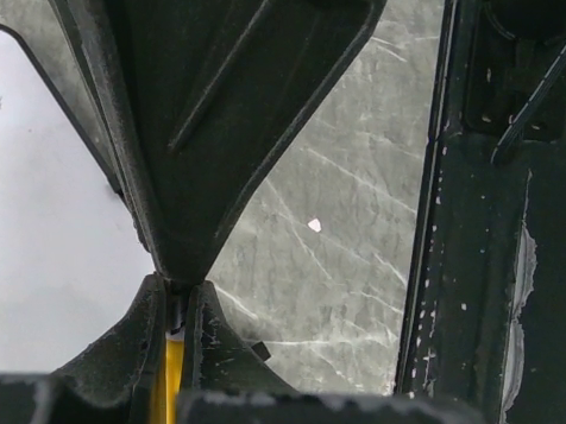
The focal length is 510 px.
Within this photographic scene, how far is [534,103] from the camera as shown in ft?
1.29

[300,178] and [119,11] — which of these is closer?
[119,11]

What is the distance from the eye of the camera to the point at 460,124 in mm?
408

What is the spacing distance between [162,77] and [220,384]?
6.4cm

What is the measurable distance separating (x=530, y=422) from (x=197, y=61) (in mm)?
366

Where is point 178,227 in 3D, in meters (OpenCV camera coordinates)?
(-0.025, 0.004, 0.123)

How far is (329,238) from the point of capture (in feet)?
1.28

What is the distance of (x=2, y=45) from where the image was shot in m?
0.36

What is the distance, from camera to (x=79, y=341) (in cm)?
29.5

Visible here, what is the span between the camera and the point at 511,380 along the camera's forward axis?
0.38 metres

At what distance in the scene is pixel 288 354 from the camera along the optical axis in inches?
14.68

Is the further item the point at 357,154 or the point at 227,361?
the point at 357,154

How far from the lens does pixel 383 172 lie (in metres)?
0.40

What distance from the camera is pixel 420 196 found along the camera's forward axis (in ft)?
1.31

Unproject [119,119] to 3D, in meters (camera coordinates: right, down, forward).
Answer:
(-0.034, -0.019, 0.105)

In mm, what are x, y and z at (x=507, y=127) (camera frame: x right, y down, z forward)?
(160, -61, 401)

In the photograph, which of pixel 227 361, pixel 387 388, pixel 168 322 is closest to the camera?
pixel 227 361

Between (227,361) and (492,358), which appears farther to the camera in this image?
(492,358)

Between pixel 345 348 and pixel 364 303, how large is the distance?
0.04 m

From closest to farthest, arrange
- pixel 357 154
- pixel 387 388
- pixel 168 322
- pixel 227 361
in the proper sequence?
pixel 227 361
pixel 168 322
pixel 387 388
pixel 357 154

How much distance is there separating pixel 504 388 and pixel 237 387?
352 mm

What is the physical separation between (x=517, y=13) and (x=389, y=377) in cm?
27.3

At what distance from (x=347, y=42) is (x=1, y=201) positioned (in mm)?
276
